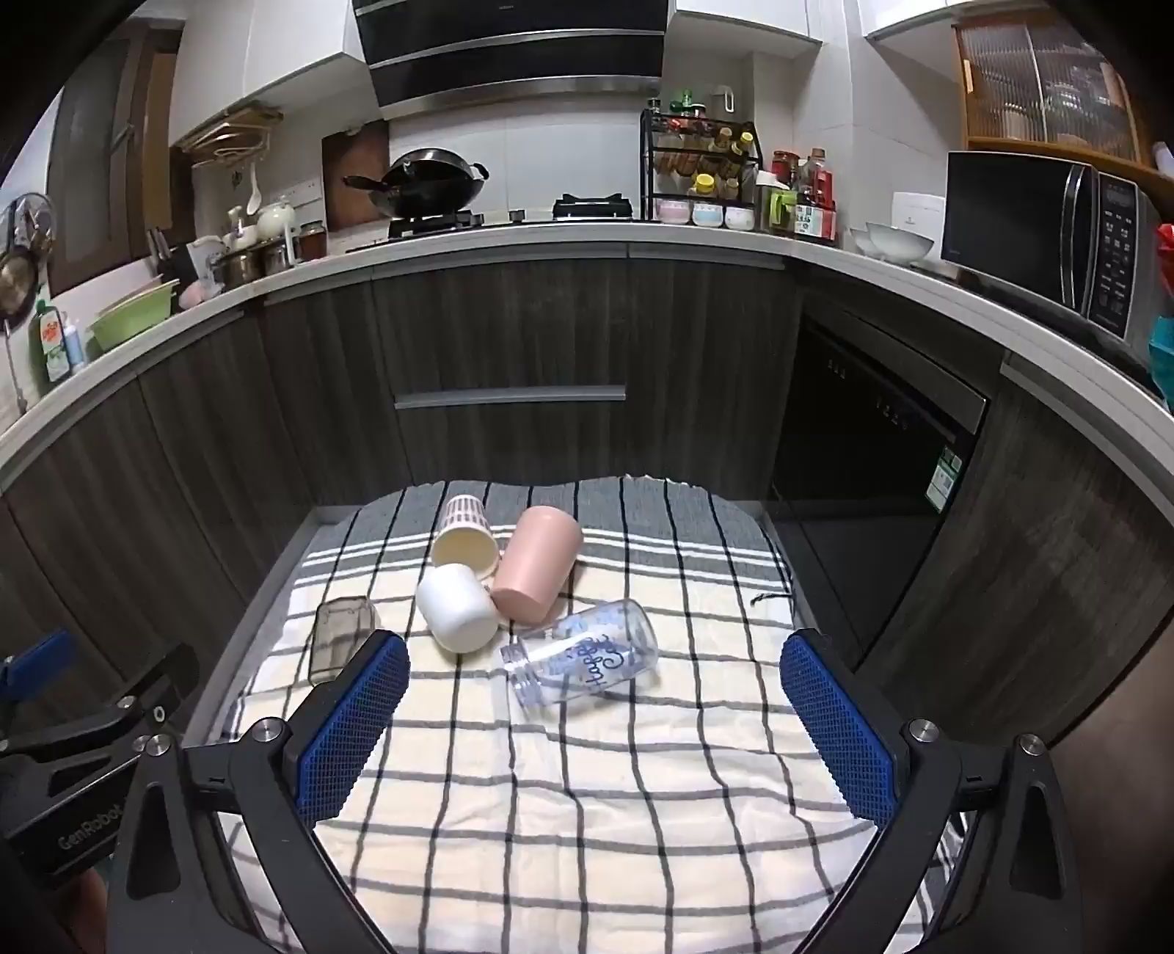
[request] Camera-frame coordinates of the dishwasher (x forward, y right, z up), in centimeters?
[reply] 64.8, 47.6, 13.0
